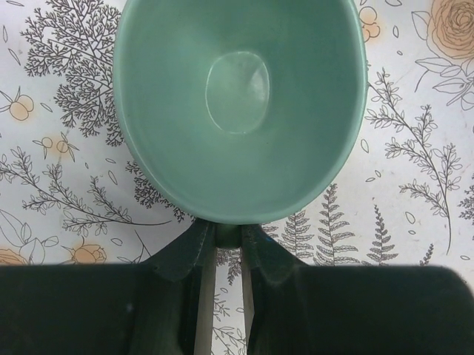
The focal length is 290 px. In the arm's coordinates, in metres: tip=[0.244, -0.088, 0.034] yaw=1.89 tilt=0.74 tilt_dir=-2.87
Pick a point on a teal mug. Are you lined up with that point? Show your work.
Teal mug: pixel (239, 94)
Going straight down, the gripper lands at: (228, 215)
Offset right in the image ≈ 0.006 m
Offset up in the image ≈ 0.062 m
Image right, in the arm's axes = (cos(yaw), sin(yaw)) = (cos(1.89), sin(1.89)) = (-0.314, 0.949)
Image up, in the arm's axes = (-sin(yaw), cos(yaw)) = (-0.949, -0.314)
Move = offset right × image right + offset up × image up = 0.006 × (-0.314, 0.949) + 0.062 × (-0.949, -0.314) = (-0.061, -0.014) m
Target = tip + move = (0.244, -0.088) + (-0.061, -0.014) = (0.183, -0.102) m
Length of the move = √((-0.061)² + (-0.014)²) = 0.063 m
Lined up (within 0.02 m)? 0.063 ≥ 0.02, so no
